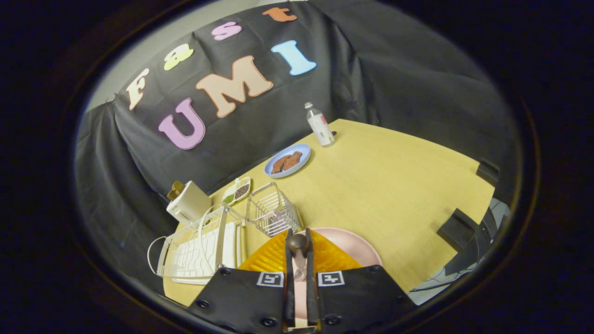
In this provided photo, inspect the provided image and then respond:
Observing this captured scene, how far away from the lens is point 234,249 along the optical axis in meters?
0.311

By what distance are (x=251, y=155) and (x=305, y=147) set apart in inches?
17.02

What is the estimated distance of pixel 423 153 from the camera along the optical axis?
12.21 inches

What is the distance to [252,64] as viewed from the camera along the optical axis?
0.616 m

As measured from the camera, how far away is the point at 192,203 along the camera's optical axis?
1.643 feet

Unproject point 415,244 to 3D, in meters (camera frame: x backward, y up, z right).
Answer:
(-0.169, -0.138, 0.194)

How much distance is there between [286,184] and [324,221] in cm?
22.4

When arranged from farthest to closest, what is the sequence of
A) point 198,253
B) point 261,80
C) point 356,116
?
point 356,116 → point 261,80 → point 198,253

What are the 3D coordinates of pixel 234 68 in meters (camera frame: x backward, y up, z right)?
(-0.604, 0.682, -0.372)

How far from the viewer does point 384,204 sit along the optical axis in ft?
0.900

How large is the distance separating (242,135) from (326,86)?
59.3 centimetres

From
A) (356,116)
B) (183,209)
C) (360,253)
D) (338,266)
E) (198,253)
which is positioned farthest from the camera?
(356,116)

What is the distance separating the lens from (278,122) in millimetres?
830

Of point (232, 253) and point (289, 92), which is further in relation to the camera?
point (289, 92)

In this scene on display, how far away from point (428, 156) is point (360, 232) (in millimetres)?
294

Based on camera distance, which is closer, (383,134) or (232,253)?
(232,253)

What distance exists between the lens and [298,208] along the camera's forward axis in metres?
0.391

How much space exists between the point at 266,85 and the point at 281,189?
0.675 metres

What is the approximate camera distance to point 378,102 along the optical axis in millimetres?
803

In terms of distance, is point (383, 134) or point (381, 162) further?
point (383, 134)

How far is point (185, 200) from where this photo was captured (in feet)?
1.547

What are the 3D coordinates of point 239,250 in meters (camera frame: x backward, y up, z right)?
(-0.315, -0.223, -0.151)

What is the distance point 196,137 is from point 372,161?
93.4cm
